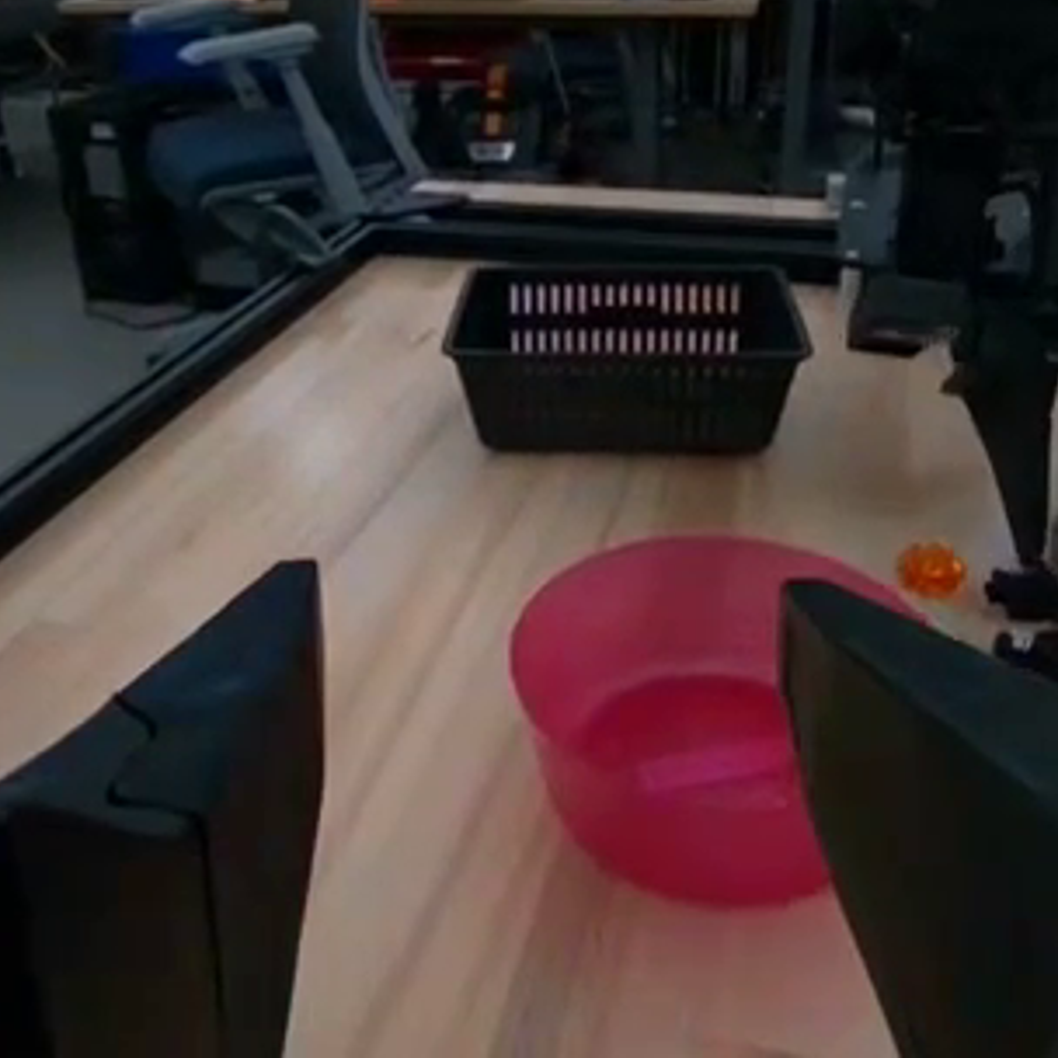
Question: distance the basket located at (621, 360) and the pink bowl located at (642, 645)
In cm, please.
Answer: 15 centimetres.

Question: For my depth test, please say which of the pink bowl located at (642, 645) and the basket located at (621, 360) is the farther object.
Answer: The basket.

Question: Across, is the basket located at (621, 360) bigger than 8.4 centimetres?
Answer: Yes.

